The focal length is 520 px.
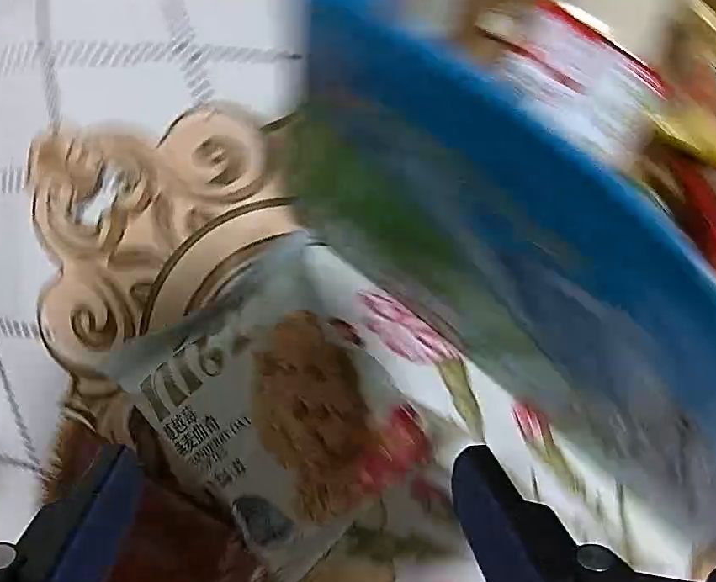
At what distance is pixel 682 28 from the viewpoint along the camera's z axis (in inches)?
7.60

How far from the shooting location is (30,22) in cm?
17.2

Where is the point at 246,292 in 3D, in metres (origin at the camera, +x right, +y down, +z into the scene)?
(-0.036, 0.000, 0.163)

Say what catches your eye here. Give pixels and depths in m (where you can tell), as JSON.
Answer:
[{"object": "cardboard box", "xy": [617, 214]}, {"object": "cookie packet", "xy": [273, 408], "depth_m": 0.157}]

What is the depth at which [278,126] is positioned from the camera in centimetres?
17.2

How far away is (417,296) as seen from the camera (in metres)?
0.155

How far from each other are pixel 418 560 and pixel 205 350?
3.82 inches

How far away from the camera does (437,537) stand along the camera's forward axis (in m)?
0.152

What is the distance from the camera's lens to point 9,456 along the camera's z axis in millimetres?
149

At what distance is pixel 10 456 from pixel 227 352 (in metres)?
0.093

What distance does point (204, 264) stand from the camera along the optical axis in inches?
6.46

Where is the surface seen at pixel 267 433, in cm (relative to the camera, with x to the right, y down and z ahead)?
(-2.8, 4.4, 15.6)

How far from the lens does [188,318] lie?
16.0cm

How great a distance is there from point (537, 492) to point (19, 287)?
196 millimetres

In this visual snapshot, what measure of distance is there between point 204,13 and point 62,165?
0.081 meters
